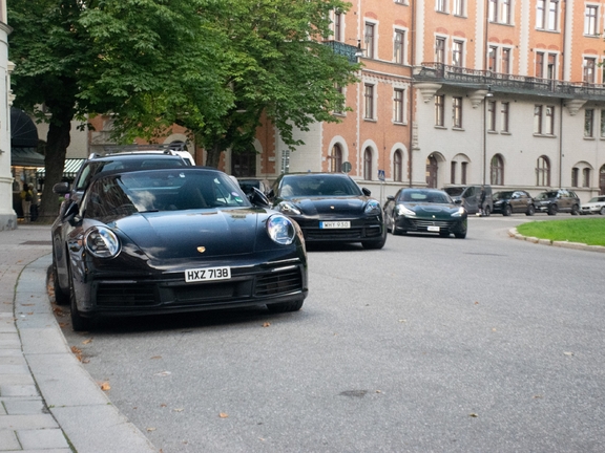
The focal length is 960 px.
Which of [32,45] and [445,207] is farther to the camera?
[32,45]

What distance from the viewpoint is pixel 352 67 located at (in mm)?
51995

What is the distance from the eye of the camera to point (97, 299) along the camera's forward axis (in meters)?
7.63

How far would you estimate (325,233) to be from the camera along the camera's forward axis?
16926mm

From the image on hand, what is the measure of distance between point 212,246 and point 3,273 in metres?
5.71

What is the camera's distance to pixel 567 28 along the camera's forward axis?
235 feet

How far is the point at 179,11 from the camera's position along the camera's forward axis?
33.5 metres

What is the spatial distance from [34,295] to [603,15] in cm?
7026

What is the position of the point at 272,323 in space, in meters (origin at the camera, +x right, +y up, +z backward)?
(-0.26, -0.83, -8.19)

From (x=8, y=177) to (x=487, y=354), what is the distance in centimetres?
2369

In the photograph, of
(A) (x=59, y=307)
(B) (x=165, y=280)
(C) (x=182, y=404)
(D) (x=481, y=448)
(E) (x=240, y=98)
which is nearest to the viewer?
(D) (x=481, y=448)

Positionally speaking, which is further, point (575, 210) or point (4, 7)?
point (575, 210)

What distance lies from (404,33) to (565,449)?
6010 cm

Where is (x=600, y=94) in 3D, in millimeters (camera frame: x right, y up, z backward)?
(22162, 9811, -71447)

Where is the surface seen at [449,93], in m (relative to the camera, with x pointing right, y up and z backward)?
(9.89, 8.97, -64.71)

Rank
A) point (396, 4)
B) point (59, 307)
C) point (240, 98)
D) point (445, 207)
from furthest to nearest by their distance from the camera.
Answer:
point (396, 4) > point (240, 98) > point (445, 207) > point (59, 307)

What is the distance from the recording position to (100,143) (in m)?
58.2

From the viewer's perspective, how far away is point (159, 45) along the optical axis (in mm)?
33145

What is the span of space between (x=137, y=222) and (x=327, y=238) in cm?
900

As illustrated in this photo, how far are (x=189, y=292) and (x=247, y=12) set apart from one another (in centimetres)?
3970

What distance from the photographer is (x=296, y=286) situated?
27.3 feet

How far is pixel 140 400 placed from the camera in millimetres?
5402

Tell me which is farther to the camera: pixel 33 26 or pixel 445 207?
pixel 33 26
